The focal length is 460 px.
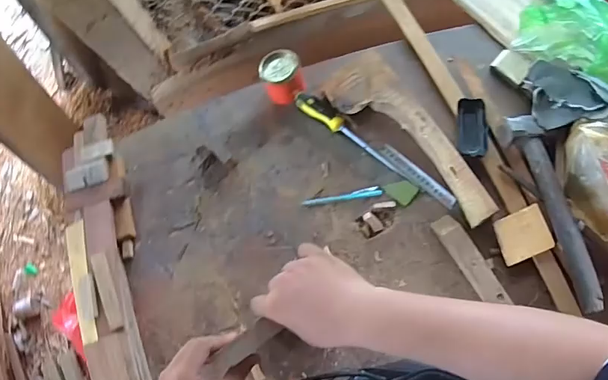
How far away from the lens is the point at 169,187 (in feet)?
2.843

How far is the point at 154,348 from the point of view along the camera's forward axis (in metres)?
0.807

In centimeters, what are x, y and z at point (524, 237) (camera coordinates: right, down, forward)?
(35.2, 7.2, 67.6)

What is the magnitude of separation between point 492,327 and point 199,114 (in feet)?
2.403

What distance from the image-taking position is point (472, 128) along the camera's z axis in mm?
772

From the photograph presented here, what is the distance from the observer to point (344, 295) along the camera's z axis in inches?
15.98

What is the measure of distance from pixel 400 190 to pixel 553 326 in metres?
0.484

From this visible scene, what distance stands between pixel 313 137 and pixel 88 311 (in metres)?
0.529

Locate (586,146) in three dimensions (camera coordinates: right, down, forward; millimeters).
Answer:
(457, -85, 655)

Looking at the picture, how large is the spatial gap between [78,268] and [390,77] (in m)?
0.679

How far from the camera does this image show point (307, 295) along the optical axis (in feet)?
1.372

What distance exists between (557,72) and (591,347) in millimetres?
605

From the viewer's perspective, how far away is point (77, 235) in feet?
2.694

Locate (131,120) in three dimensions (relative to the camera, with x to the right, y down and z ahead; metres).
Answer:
(-0.633, -0.262, 1.579)

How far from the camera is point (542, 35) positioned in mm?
774

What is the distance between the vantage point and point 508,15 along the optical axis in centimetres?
84.0

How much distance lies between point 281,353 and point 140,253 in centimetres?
33.5

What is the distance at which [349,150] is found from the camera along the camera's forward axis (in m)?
0.819
